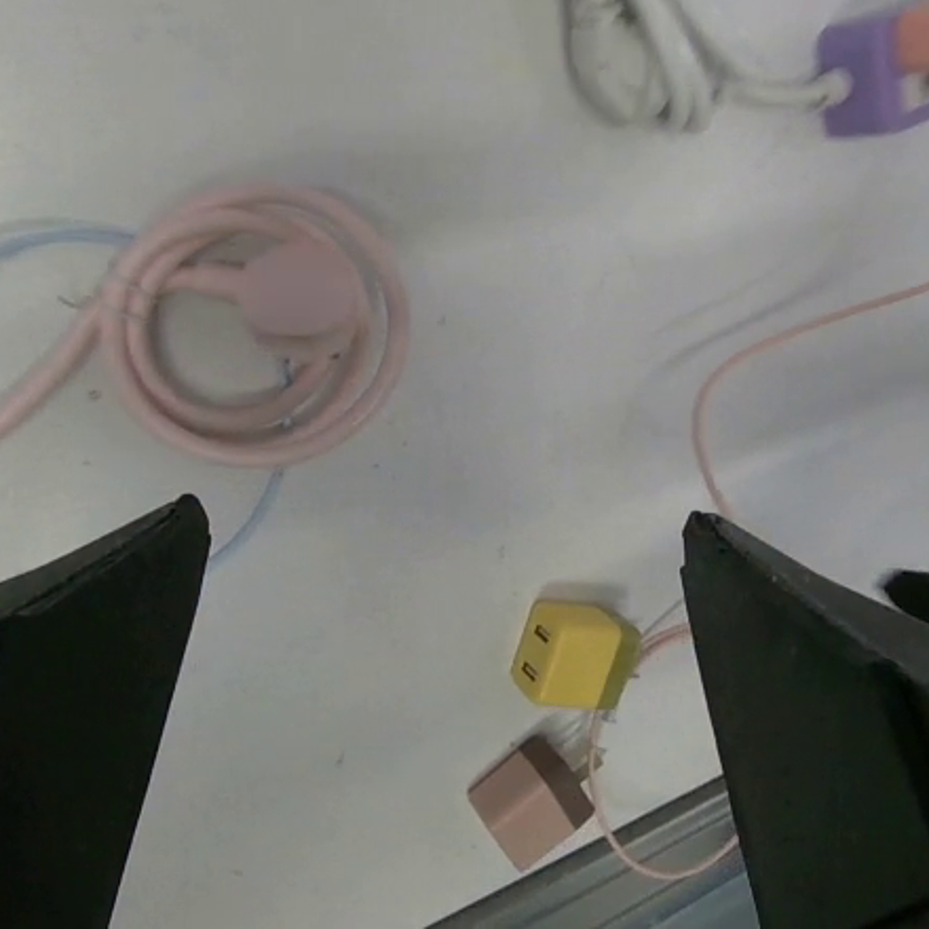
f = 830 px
> If the photo were rotated a quarter turn counterclockwise, would the purple power strip end up nearer the top or bottom?
top
> Starting from the centre of the picture, which direction leads away from the purple power strip, right or left?
left
> Which edge of the image, left or right, is the yellow plug seen at (569, 655) closer to than the gripper is?
right
> Using top-left origin pixel coordinates, which of the brown-pink plug seen at (533, 799) or the purple power strip has the minimum vertical coordinate?
the purple power strip
